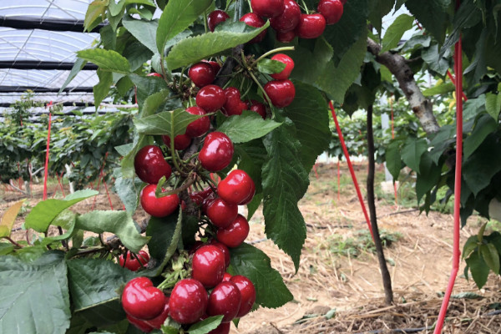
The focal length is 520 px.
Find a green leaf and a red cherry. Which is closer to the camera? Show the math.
Green leaf: pixel (284, 191), depth: about 36.3 cm
Red cherry: pixel (188, 301), depth: about 28.6 cm
Compare the depths: 28.6 < 36.3
Closer to the camera: red cherry
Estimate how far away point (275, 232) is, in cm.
35.6
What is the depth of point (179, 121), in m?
0.31
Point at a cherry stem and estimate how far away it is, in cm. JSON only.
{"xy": [271, 53], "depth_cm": 35.0}
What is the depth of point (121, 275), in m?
0.33
